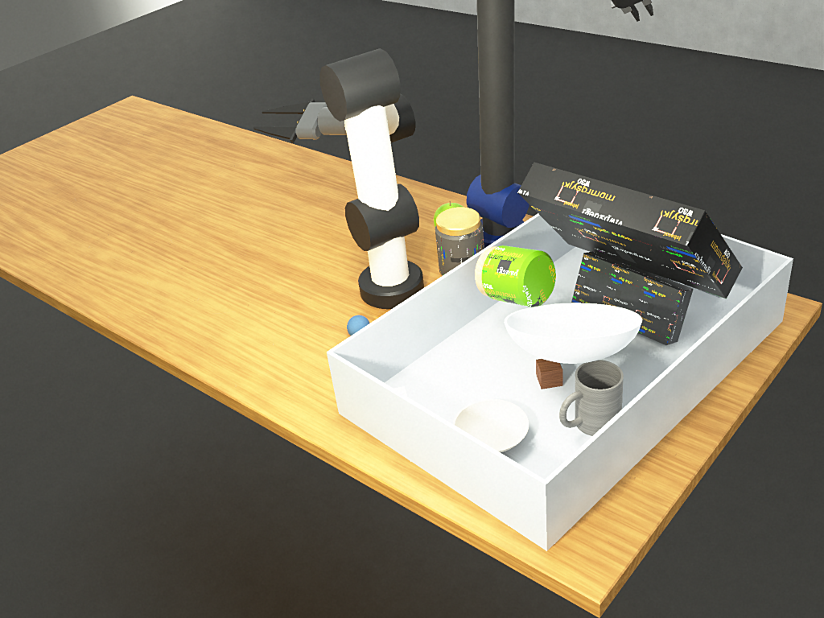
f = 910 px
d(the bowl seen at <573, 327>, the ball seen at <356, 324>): 0.4 m
